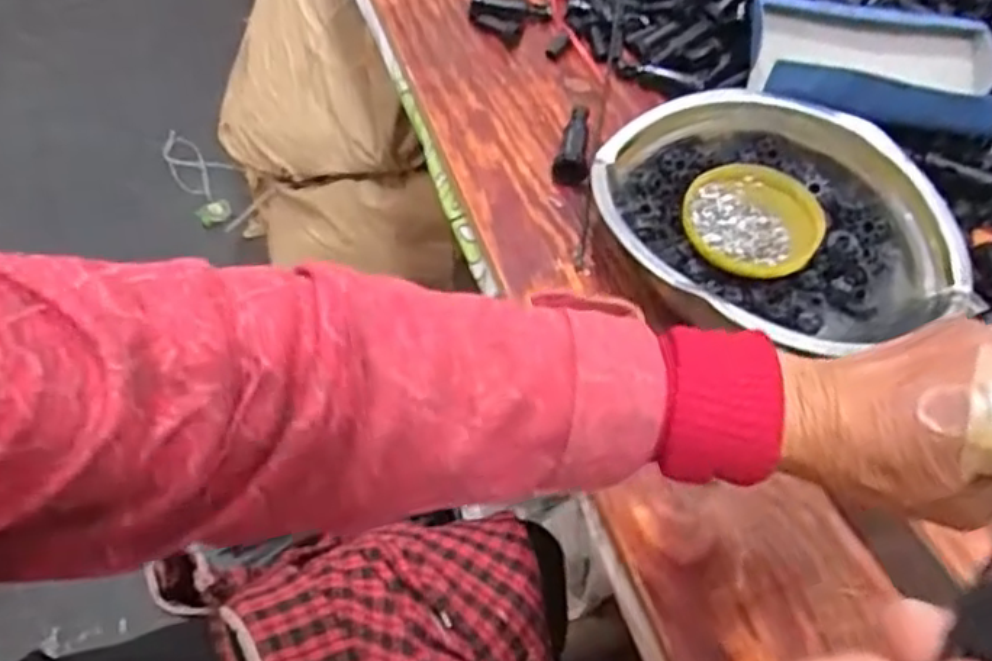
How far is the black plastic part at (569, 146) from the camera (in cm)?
59.8
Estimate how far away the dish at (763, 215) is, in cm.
55.1
